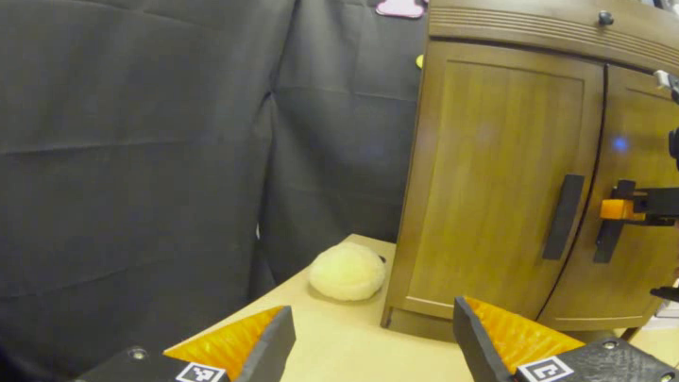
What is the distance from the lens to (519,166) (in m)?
0.409

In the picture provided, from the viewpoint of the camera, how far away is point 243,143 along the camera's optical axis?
102.8 cm

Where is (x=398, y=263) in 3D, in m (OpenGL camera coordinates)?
(0.108, -0.158, -0.545)

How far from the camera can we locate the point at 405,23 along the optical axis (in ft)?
3.083

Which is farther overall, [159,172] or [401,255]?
[159,172]

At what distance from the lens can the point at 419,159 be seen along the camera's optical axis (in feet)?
1.565

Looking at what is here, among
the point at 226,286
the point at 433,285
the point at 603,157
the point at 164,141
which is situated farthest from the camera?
the point at 226,286

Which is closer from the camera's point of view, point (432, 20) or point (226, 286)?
point (432, 20)

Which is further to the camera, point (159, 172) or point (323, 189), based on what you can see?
point (323, 189)

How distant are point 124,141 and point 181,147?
0.196m

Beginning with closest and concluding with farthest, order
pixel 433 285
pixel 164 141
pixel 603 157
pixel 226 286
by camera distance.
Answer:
pixel 603 157
pixel 433 285
pixel 164 141
pixel 226 286

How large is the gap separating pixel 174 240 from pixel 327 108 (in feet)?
2.488

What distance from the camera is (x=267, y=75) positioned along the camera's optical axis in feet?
3.459

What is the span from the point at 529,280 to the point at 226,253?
959 millimetres

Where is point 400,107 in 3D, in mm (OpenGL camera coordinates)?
(214, 333, -1003)

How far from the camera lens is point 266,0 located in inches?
36.46

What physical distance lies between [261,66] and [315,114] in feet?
0.986

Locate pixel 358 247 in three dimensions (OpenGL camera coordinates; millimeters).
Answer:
(46, -167, -766)

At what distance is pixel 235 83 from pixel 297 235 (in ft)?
2.360

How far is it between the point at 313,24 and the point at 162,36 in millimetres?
630

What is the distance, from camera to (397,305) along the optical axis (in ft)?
1.877

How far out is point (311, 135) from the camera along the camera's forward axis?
1.139 m

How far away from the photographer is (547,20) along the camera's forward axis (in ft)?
1.032
